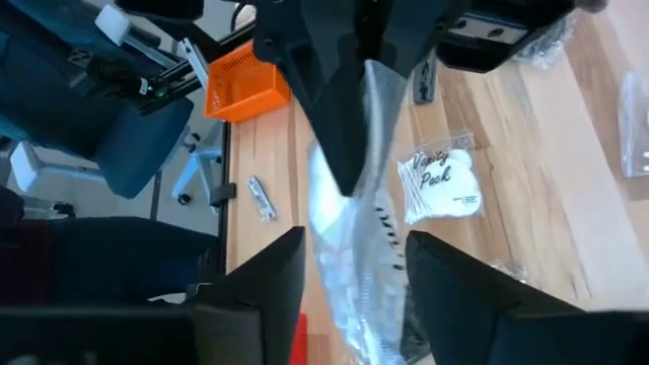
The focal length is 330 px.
Check the distance from my fingertips to the packet near (x=354, y=233).
=> 0.2 centimetres
